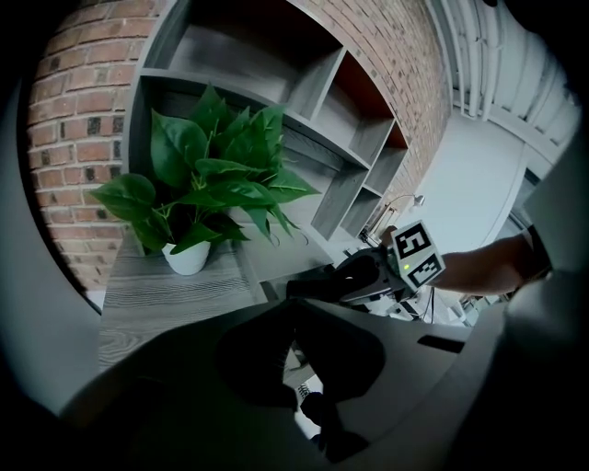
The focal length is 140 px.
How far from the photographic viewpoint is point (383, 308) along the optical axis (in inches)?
15.24

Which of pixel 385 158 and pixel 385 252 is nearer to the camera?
pixel 385 252

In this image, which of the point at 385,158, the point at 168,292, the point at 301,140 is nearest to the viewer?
the point at 168,292

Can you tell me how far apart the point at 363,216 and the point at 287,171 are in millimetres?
654

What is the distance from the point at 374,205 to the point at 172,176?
780 millimetres

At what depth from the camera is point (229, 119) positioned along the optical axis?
11.9 cm

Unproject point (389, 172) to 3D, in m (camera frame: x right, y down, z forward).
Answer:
(0.479, -0.305, 0.579)

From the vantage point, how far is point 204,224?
190mm

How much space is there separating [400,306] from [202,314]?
7.209 feet

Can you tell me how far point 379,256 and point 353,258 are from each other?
55 millimetres

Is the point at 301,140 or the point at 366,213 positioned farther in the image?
the point at 366,213

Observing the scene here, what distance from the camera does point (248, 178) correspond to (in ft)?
0.527

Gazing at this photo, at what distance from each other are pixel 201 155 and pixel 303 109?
260 millimetres

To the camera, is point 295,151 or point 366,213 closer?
point 295,151

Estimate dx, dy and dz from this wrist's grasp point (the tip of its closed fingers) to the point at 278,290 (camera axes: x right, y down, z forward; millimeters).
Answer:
(-40, 68, 175)

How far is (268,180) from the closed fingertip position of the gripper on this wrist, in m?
0.159

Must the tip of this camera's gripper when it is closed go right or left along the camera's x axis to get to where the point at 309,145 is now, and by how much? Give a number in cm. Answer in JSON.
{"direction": "right", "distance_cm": 4.3}

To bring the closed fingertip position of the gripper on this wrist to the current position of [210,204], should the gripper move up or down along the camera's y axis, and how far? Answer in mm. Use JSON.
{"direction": "up", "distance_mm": 81}

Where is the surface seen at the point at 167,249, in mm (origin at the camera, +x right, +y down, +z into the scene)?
(-205, 26, 180)

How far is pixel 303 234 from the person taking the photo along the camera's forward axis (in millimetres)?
467

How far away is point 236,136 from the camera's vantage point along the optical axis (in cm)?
12.7

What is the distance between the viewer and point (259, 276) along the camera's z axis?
0.847ft

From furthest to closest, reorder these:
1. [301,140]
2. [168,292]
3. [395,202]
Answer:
[395,202] > [301,140] > [168,292]

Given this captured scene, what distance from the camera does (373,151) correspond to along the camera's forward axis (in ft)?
1.356

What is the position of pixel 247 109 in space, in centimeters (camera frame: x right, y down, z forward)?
(-4.7, -12.6, 11.0)

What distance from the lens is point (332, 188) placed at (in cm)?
56.6

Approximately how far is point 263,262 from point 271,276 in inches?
1.47
